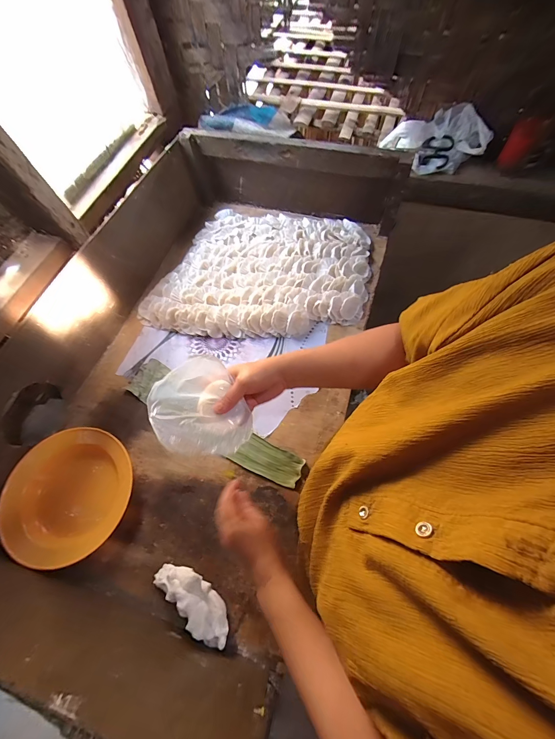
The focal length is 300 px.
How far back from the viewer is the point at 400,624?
0.216 meters

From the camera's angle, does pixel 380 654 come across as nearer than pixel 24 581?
Yes

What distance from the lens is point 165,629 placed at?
0.442 metres

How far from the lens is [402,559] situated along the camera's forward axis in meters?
0.208

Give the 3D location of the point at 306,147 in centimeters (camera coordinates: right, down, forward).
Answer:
(6.3, -48.6, 66.3)

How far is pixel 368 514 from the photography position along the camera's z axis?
268mm

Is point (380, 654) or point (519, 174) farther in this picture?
point (519, 174)

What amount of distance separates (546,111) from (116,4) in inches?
35.33

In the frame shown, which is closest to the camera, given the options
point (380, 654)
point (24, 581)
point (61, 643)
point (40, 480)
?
point (380, 654)

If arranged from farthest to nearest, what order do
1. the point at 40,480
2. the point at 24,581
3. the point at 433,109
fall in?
the point at 433,109
the point at 40,480
the point at 24,581

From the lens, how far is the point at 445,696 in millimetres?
176

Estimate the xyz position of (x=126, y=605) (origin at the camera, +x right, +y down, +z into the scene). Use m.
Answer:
(-0.235, 0.368, 0.471)

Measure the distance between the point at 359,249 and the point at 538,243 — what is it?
0.455 m

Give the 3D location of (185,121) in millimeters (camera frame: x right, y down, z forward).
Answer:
(-266, -720, 876)

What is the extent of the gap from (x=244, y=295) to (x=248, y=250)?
0.147 m

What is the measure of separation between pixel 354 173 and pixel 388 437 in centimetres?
64.7

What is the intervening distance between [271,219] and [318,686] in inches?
33.75

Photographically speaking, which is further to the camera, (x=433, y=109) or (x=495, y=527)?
(x=433, y=109)

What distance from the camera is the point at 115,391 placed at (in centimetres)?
63.6

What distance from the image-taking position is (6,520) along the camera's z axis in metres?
0.479

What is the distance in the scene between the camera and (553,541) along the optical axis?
0.495 feet

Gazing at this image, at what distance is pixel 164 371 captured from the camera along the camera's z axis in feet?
2.139

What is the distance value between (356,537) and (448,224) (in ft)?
2.560
